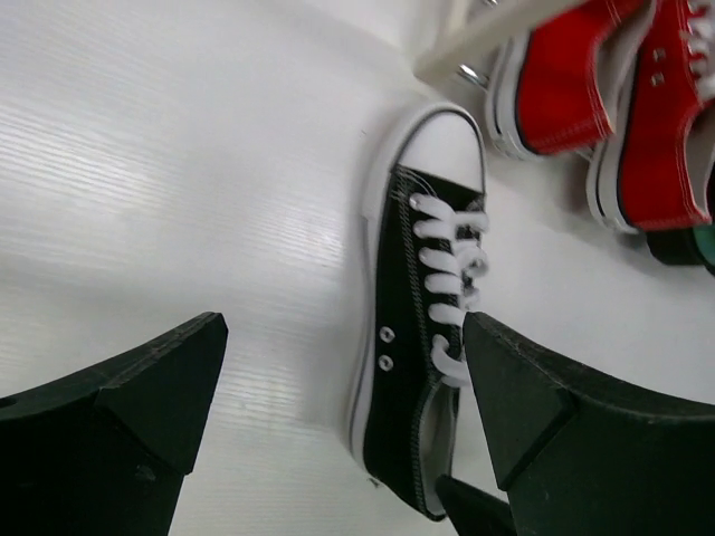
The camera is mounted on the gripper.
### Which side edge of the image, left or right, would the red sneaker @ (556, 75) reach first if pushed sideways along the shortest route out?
right

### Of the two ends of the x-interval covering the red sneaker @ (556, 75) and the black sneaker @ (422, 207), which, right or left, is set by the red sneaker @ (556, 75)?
right

